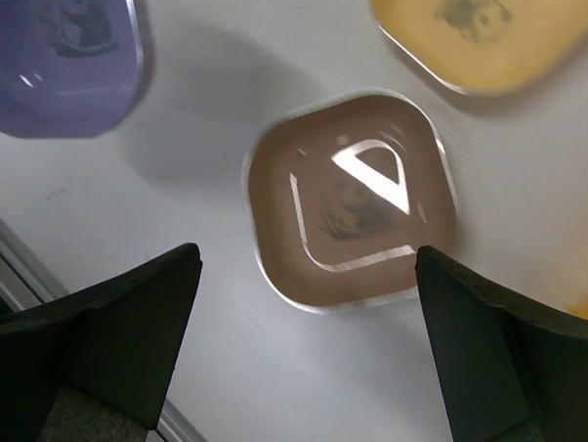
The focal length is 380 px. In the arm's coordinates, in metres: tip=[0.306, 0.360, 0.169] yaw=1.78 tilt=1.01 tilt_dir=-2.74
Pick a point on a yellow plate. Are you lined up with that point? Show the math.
Yellow plate: at (486, 31)
Spot straight below the gripper: (371, 251)
Gap right in the picture ~ 0.088 m
Gap up in the picture ~ 0.160 m
Picture right, in the arm's axes = (cos(yaw), sin(yaw)) = (cos(1.78), sin(1.78)) = (-0.208, 0.978)
Picture up, in the arm's axes = (-sin(yaw), cos(yaw)) = (-0.978, -0.208)
Move = gap right * picture right + gap up * picture up = 0.088 * (-0.208, 0.978) + 0.160 * (-0.978, -0.208) = (-0.175, 0.053) m
New position = tip + move = (0.306, 0.360) + (-0.175, 0.053) = (0.131, 0.413) m
Length of the move = sqrt((-0.175)**2 + 0.053**2) = 0.183 m
Lined up (within 0.02 m)? 0.183 >= 0.02, so no
